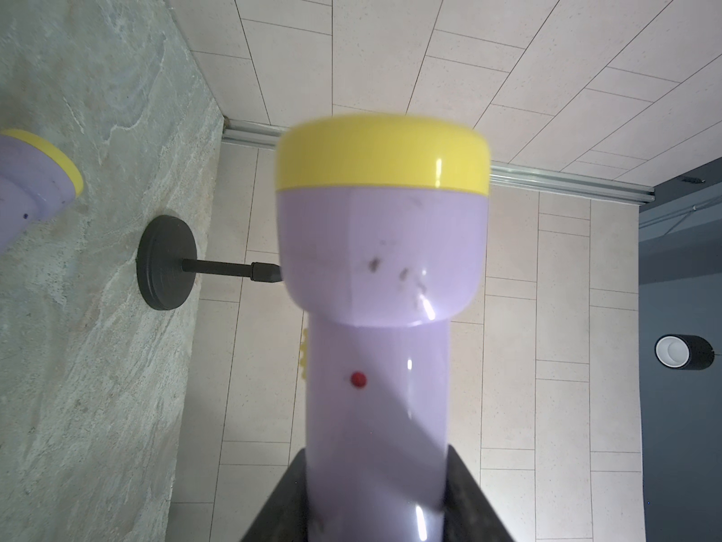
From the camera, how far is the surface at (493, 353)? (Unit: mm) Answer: 611 millimeters
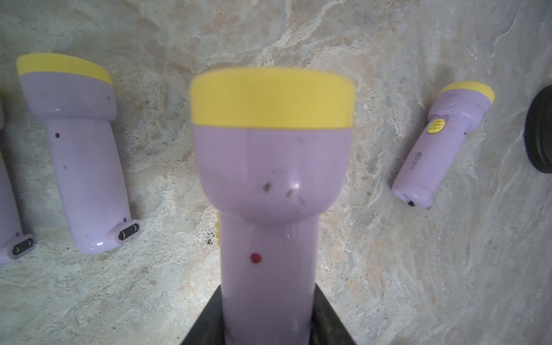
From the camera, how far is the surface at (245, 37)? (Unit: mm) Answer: 175 millimeters
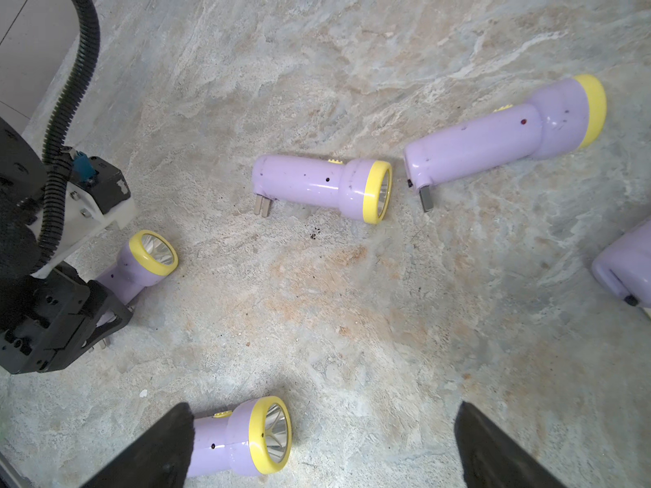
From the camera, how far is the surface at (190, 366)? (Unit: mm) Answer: 254 millimeters
